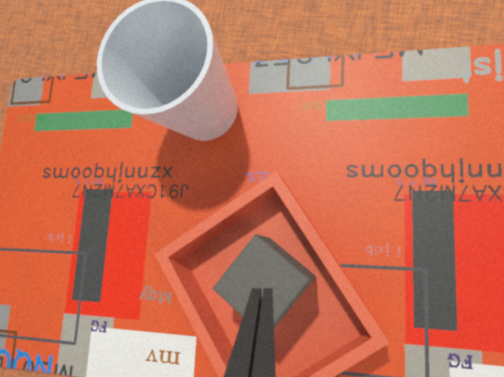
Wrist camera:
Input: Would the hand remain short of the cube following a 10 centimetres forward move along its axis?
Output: no
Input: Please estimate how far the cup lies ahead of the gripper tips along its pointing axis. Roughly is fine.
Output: Estimated 15 centimetres.
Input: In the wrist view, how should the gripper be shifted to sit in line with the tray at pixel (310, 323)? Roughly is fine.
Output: Translate 3 centimetres right and 7 centimetres down.
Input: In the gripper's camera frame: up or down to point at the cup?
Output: Camera frame says up.
